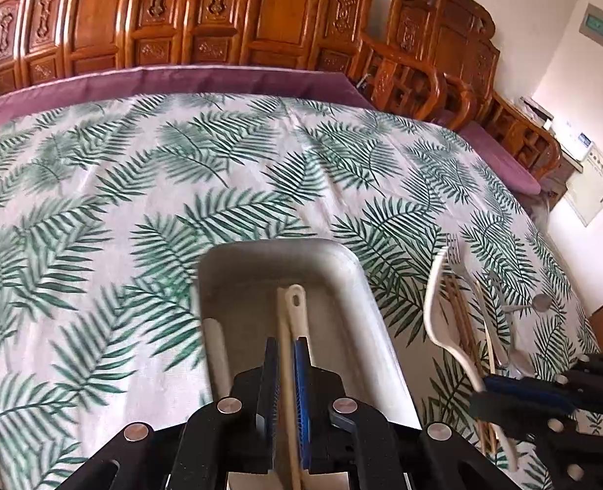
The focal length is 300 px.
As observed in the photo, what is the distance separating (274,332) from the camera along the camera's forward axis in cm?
22.9

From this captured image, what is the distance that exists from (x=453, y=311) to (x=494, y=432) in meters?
0.139

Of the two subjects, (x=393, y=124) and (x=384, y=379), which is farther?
(x=393, y=124)

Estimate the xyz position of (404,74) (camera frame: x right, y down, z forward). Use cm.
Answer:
(32.0, -53.2, 79.5)

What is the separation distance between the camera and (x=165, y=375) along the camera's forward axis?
0.612 ft

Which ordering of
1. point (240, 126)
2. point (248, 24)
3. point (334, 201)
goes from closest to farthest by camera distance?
point (334, 201) → point (240, 126) → point (248, 24)

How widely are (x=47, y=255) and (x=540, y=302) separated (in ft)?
2.075

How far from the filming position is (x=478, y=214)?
0.449 m

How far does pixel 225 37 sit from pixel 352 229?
100.2 centimetres

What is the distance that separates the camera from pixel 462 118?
744 mm

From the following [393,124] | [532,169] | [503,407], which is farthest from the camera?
[532,169]

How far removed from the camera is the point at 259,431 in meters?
0.070

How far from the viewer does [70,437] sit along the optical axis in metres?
0.132

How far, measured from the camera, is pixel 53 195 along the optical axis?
0.264 meters

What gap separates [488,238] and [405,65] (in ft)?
2.165

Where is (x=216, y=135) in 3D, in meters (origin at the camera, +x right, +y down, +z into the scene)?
(-0.118, -0.158, 0.400)

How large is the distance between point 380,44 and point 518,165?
76.6 centimetres

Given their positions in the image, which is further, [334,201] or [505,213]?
[505,213]

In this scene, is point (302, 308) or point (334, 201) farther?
point (334, 201)

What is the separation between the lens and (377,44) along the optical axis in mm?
908

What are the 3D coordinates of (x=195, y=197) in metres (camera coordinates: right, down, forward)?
(-0.113, -0.053, 0.309)

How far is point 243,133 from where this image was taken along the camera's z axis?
41.5 centimetres

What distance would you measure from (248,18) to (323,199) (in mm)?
969
